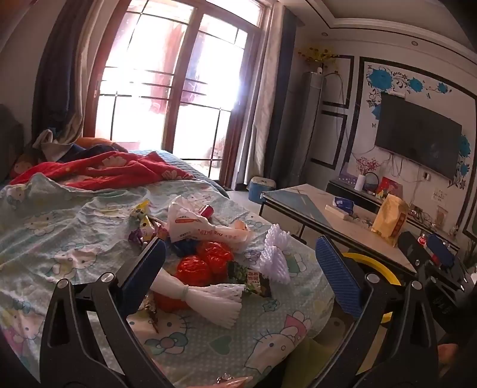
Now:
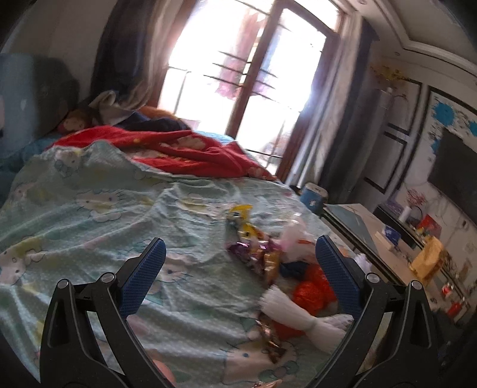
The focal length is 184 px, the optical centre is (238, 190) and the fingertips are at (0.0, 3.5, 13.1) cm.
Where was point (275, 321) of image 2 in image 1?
[153, 291]
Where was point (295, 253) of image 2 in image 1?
[176, 231]
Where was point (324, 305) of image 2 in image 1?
[211, 276]
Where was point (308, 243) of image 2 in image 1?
[192, 221]
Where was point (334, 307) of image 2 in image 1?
[225, 278]
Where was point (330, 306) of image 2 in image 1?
[220, 277]
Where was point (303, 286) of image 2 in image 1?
[185, 259]
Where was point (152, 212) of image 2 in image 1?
[73, 221]
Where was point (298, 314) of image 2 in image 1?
[171, 283]
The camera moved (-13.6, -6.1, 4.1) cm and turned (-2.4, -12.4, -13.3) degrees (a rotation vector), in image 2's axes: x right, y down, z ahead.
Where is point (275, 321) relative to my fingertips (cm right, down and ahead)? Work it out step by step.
Match in image 1: (153, 291)
Lens distortion: too large to triangulate
Estimated depth: about 18.1 cm
Right of the camera: about 4.5 cm
Down from the camera: about 16.1 cm
Offset = (right, down, depth) - fingertips = (4.5, 16.1, 18.1) - (0.0, 3.5, 13.1) = (4.5, 12.6, 5.0) cm
Between the fingers? no
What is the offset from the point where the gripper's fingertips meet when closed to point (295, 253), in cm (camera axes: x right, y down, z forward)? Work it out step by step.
Match in image 1: (176, 231)
Lens distortion: too large to triangulate
Estimated depth: about 27.1 cm
Right of the camera: about 9.0 cm
Down from the camera: about 10.1 cm
Offset = (right, down, depth) - fingertips = (9.0, 10.1, 27.1) - (0.0, 3.5, 13.1) = (9.0, 6.6, 14.0) cm
Between the fingers? no
